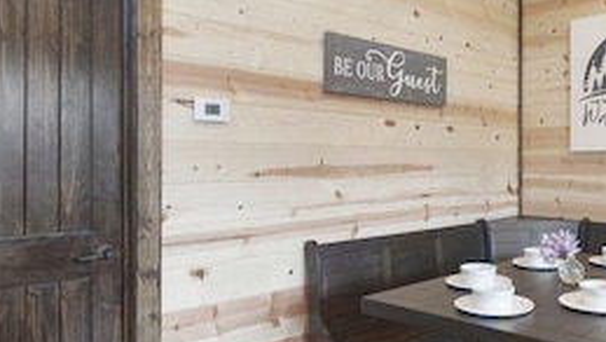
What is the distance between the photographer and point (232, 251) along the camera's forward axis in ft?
8.45

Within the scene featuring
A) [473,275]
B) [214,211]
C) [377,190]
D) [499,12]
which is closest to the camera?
[473,275]

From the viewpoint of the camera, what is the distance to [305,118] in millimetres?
2794

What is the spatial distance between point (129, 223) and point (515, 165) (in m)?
2.66

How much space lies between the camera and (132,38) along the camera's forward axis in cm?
237

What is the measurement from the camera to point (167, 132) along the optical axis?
2.40 metres

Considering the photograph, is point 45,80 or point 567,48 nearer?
point 45,80

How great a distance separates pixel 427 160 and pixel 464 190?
0.40 meters

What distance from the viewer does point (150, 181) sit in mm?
2354

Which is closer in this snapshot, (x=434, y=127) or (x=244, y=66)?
(x=244, y=66)

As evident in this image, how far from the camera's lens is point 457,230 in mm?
3363

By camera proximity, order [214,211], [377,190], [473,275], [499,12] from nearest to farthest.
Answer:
[473,275], [214,211], [377,190], [499,12]

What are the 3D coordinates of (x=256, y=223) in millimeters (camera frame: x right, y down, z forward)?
(-168, 235, 2645)

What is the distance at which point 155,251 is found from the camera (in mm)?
2366

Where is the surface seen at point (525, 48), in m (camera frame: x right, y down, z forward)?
(1.64, -0.90, 3.87)

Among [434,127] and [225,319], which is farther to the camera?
[434,127]

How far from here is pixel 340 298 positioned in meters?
2.82

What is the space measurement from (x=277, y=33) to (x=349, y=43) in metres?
0.42

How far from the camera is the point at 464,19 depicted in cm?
353

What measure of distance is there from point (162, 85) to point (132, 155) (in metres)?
0.29

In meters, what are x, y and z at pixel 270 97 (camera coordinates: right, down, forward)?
(-0.11, -0.33, 2.68)

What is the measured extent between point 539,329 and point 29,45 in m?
1.96

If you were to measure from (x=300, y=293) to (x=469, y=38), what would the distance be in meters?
1.97
